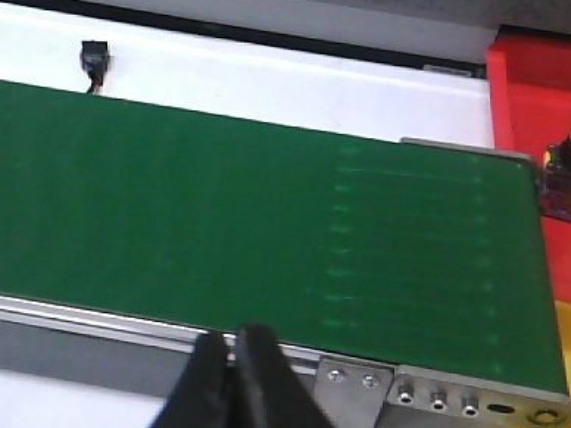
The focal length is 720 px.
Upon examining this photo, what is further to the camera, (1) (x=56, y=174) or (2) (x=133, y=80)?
(2) (x=133, y=80)

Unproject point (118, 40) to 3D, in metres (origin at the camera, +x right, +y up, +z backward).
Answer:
(-0.137, 0.142, -0.582)

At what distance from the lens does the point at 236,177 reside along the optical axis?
395mm

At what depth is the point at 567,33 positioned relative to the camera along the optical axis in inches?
21.47

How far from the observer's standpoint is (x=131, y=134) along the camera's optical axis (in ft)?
1.34

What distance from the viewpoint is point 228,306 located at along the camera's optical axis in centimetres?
34.0

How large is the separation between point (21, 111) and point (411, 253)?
0.23m

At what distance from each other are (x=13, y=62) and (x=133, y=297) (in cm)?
30.0

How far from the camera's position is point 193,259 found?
35.5 centimetres

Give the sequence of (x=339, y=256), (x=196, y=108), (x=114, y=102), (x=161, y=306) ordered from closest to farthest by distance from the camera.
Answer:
(x=161, y=306) < (x=339, y=256) < (x=114, y=102) < (x=196, y=108)

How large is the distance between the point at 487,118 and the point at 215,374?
50.1 centimetres

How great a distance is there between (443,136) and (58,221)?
0.984ft

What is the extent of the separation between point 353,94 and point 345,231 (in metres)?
0.21

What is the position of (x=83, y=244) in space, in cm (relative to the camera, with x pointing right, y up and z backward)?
(-10.0, -1.5, -35.4)

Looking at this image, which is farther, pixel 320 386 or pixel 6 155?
pixel 6 155

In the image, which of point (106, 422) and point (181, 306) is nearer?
point (181, 306)

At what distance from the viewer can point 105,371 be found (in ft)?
1.22

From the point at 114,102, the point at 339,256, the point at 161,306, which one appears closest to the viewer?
the point at 161,306

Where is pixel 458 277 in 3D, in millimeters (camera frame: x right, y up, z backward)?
(85, -31, -367)

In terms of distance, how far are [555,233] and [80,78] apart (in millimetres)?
356

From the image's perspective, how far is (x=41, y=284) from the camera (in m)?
0.34

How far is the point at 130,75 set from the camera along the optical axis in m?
0.55

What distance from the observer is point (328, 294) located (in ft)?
1.15
